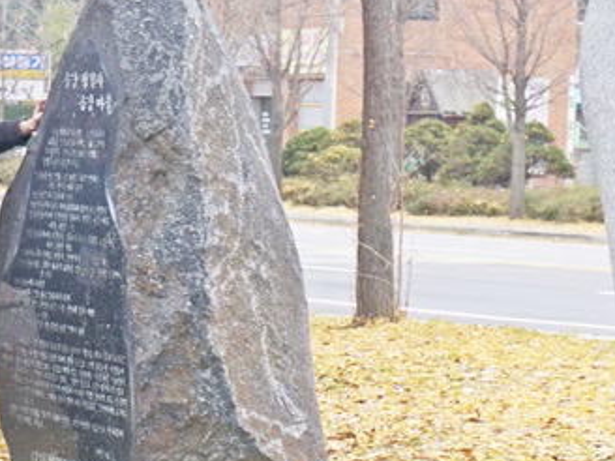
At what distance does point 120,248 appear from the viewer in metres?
6.75

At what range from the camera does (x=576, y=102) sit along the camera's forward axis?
44657 millimetres

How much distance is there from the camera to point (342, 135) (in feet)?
139

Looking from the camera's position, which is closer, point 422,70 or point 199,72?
point 199,72

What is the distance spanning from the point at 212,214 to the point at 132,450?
89 centimetres

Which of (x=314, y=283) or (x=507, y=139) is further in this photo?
(x=507, y=139)

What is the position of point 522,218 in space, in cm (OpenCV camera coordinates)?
(415, -24, 3656)

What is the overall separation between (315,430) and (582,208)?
95.4 feet

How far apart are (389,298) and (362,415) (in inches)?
202

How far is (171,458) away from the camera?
6.71m

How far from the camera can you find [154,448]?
264 inches

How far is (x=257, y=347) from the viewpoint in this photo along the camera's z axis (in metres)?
6.83

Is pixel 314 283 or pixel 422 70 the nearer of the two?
pixel 314 283

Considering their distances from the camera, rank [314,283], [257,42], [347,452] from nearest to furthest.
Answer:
[347,452] → [314,283] → [257,42]

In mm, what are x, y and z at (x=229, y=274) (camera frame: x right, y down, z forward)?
(-279, 158, 6792)

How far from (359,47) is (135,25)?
135 feet

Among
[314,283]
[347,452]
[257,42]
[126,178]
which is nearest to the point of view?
[126,178]

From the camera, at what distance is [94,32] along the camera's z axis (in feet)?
23.1

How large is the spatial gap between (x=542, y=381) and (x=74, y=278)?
7.12 m

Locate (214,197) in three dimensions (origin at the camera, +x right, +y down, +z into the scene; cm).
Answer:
(-33, -12, 681)

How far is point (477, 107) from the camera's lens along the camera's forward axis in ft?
136

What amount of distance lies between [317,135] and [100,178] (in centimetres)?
3602

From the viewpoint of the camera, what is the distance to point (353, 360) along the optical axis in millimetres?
14541
